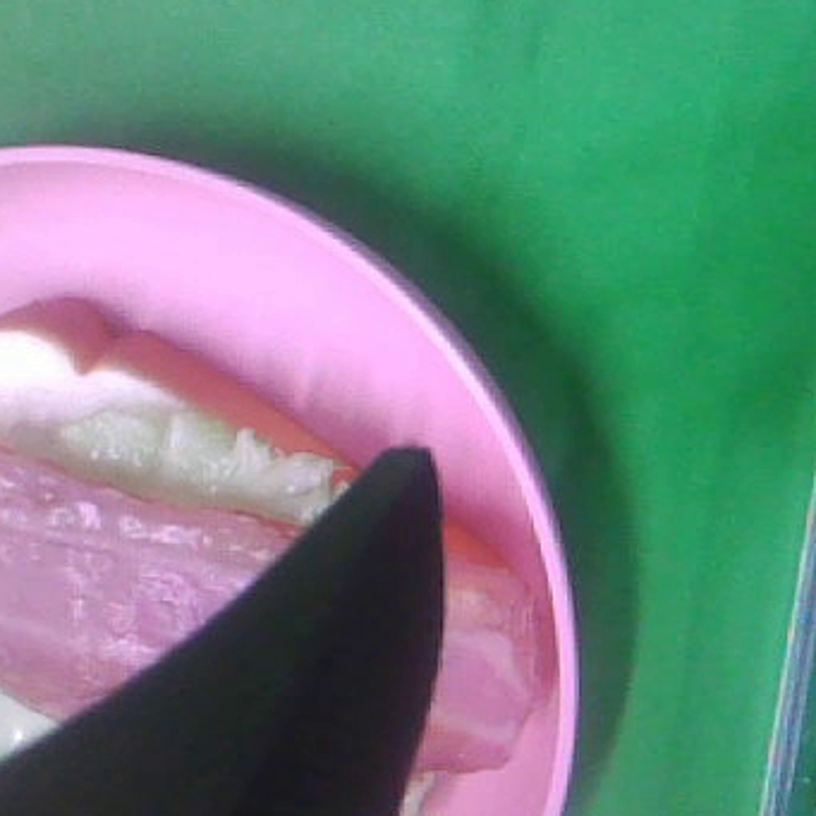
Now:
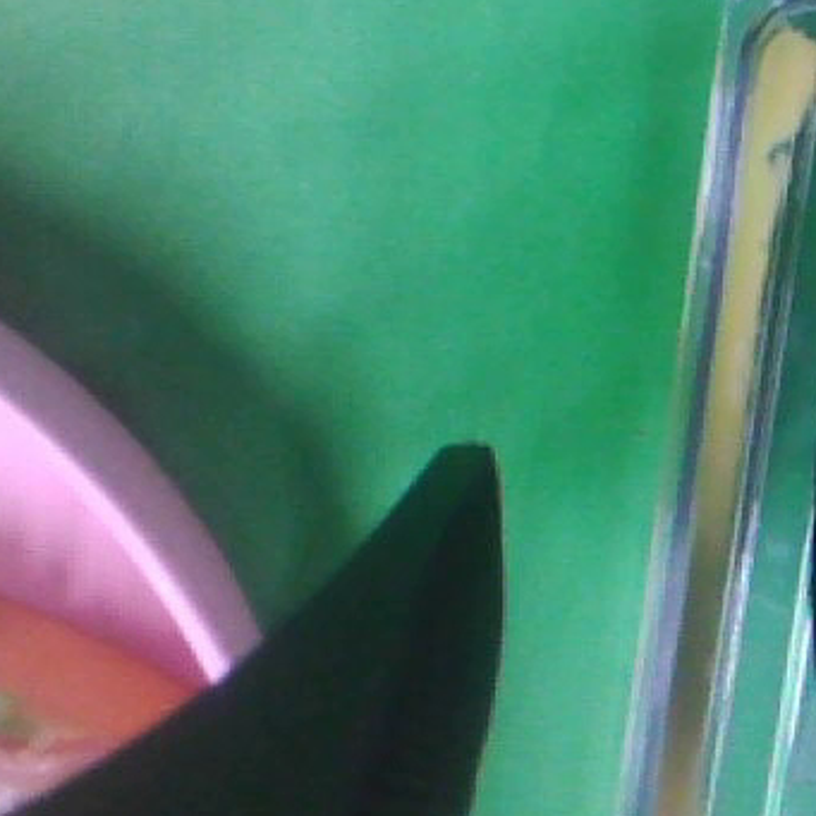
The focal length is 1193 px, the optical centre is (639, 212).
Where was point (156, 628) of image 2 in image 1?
[475, 495]
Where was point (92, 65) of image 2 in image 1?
[459, 120]
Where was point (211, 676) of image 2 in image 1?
[529, 502]
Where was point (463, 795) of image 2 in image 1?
on the gripper
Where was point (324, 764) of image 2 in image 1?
on the gripper
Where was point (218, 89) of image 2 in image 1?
[537, 138]
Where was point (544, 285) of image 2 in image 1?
[745, 280]
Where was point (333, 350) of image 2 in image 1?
[598, 318]
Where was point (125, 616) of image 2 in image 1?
[454, 487]
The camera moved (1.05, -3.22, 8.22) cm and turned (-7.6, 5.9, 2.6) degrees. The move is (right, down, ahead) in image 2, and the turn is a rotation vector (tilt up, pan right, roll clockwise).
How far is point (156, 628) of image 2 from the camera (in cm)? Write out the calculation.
Match in image 1: (475, 495)
Lens distortion: small
With the camera's turn undone = (475, 495) rotated by (7.6, -5.9, -2.6) degrees = (362, 346)
Shift in y = 346 - 628 = -282 px
Pixels from centre = 346 - 212 = 134 px
Depth = (focal length * move down - pixels from centre * move ahead) / shift = (1193 * (-3.22) - 134 * 8.22) / (-282) = (-3841.46 - 1101.48) / (-282) = -4942.94 / (-282) = 17.5 cm
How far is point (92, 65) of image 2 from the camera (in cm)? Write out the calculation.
Match in image 1: (459, 120)
Lens distortion: small
With the camera's turn undone = (459, 120) rotated by (7.6, -5.9, -2.6) degrees = (318, -34)
Shift in x = 318 - 92 = 226 px
Pixels from centre = 318 - 639 = -321 px
Depth = (focal length * move right - pixels from centre * move ahead) / shift = (1193 * 1.05 - (-321) * 8.22) / 226 = (1252.65 - (-2638.62)) / 226 = 3891.27 / 226 = 17.2 cm
